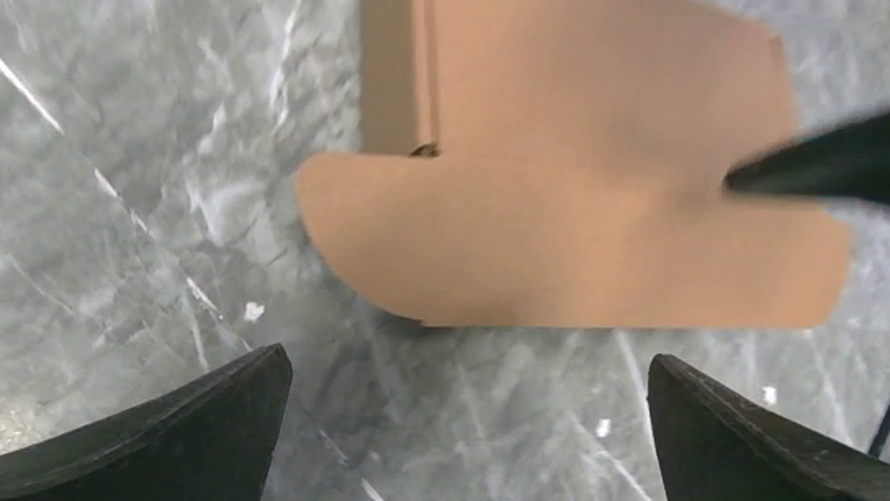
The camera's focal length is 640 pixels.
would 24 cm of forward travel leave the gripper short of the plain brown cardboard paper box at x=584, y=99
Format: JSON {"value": false}
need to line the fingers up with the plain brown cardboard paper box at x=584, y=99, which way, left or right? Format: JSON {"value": "right"}
